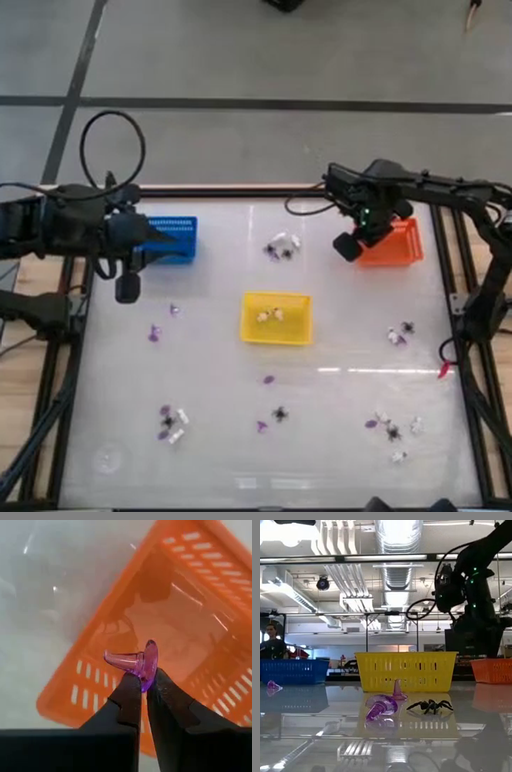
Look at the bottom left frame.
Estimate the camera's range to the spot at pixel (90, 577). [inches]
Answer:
approximately 5.5 in
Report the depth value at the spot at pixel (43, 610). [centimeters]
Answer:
approximately 14.6 cm
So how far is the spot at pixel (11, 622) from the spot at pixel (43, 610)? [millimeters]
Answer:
approximately 22 mm
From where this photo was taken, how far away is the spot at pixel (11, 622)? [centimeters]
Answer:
approximately 14.6 cm
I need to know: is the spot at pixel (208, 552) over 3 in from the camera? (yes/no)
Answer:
yes
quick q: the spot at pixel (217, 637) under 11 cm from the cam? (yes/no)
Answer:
no
